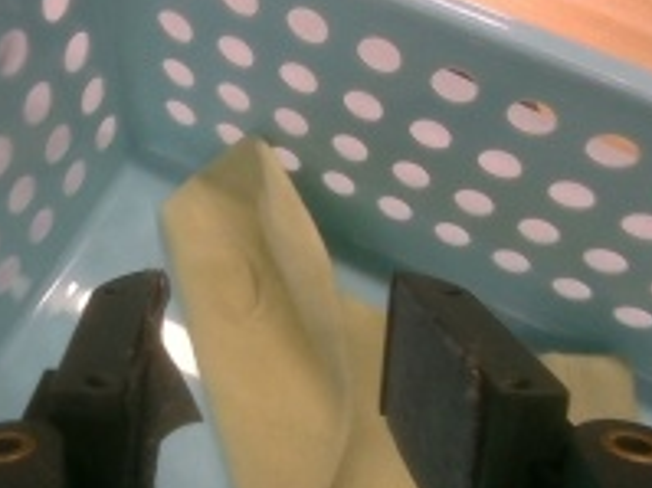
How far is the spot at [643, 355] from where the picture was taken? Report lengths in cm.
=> 18.6 centimeters
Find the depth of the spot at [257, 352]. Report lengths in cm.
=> 17.3 centimeters
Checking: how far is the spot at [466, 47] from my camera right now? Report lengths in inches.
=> 5.2 inches
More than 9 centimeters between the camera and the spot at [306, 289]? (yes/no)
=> yes
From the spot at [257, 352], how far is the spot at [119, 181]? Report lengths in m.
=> 0.063 meters
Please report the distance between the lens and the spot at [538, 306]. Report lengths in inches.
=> 7.4 inches
